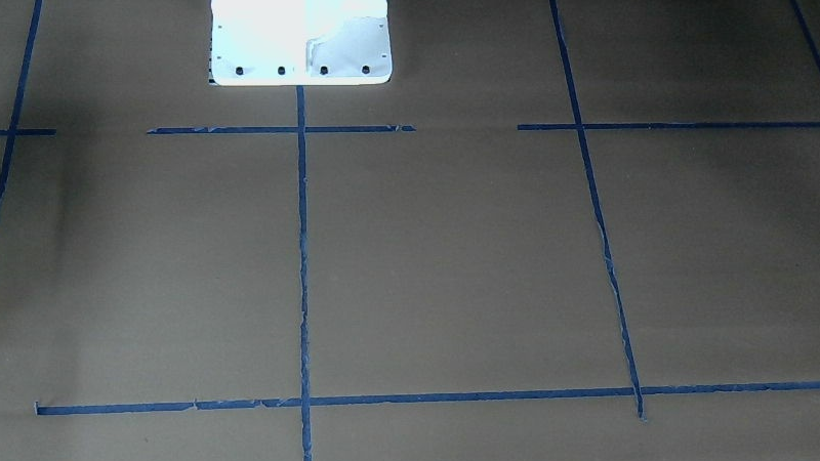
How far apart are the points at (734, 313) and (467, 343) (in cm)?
35.3
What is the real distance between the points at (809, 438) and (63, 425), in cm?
87.8
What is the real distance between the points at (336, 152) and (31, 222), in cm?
41.4
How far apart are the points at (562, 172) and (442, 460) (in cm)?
44.4
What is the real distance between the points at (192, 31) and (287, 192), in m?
0.322
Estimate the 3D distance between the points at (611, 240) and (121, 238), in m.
0.645
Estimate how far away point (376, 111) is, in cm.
101.6
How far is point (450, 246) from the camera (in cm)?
92.6
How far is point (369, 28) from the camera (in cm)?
106.1
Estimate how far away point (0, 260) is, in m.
0.888
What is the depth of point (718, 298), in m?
0.916
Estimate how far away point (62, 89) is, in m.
1.007
